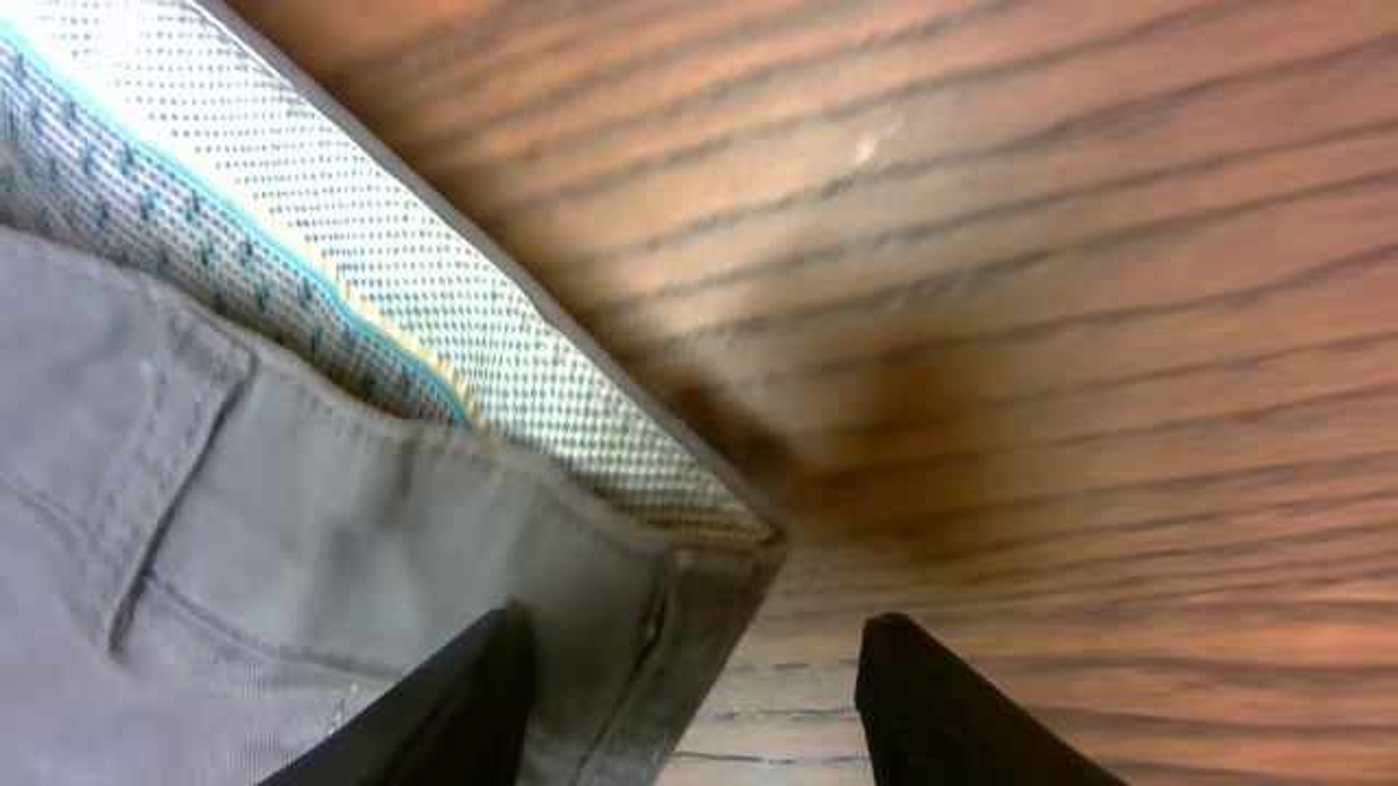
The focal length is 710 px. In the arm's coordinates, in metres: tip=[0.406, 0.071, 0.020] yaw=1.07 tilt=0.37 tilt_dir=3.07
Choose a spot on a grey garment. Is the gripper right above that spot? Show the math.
Grey garment: pixel (265, 536)
Where the gripper would land: (705, 610)
Gap right in the picture: about -0.079 m
Gap up in the picture: about 0.006 m
Picture right, in the arm's axes = (cos(yaw), sin(yaw)) = (cos(1.07), sin(1.07)) = (0.480, 0.877)
Picture up, in the arm's axes = (-sin(yaw), cos(yaw)) = (-0.877, 0.480)
Move = gap right * picture right + gap up * picture up = -0.079 * (0.480, 0.877) + 0.006 * (-0.877, 0.480) = (-0.043, -0.066) m
Target = tip + move = (0.406, 0.071) + (-0.043, -0.066) = (0.363, 0.005) m
Length of the move = sqrt((-0.043)^2 + (-0.066)^2) = 0.079 m
Lined up (within 0.02 m)? 0.079 >= 0.02, so no
